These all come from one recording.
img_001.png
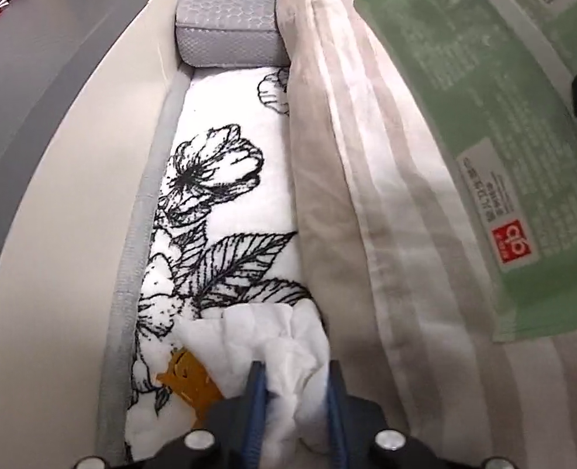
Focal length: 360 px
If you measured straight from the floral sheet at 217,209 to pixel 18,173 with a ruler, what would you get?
Around 111 mm

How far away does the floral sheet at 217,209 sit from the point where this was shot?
Around 192 mm

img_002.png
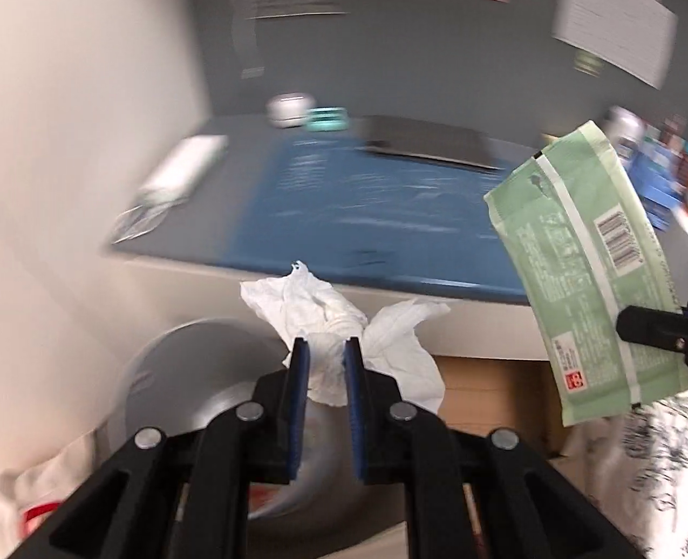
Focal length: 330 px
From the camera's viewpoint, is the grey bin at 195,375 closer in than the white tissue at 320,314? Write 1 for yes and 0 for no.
0

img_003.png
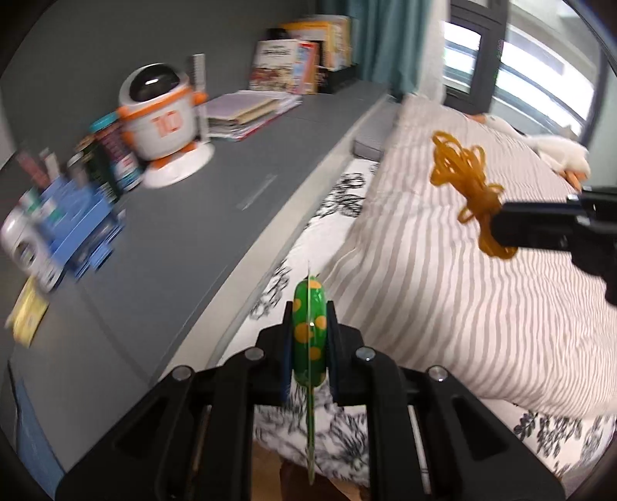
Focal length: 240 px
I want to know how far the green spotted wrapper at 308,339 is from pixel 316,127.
Around 560 mm

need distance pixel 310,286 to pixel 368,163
Around 571 mm

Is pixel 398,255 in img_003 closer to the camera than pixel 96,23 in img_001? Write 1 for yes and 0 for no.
0

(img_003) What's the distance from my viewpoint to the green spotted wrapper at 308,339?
Around 87 mm

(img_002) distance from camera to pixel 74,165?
Around 323 mm

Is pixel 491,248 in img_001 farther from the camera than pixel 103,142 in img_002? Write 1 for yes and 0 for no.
0

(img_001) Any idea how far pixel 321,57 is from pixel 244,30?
Around 96 mm

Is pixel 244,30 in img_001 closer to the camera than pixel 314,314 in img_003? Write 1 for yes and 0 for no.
0

